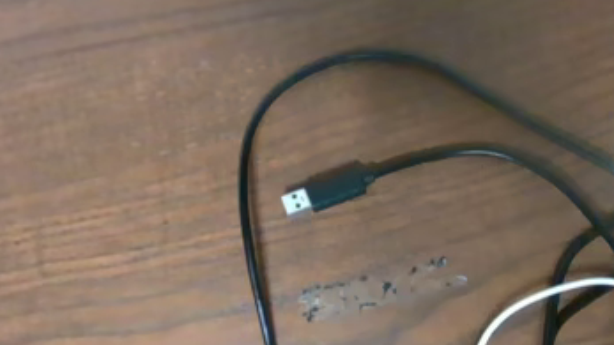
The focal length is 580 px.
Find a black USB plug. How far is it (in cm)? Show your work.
Location: (338, 186)
Edges: (283, 206), (371, 173)
Size in pixels = √((371 - 283)² + (206 - 173)²) = 94 px
Real size ≈ 4.6 cm
Depth = focal length × real size / size in pixels = 580 × 4.6 / 94 = 28.4 cm
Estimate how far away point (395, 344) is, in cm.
27.7
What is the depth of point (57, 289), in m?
0.29
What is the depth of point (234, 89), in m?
0.29
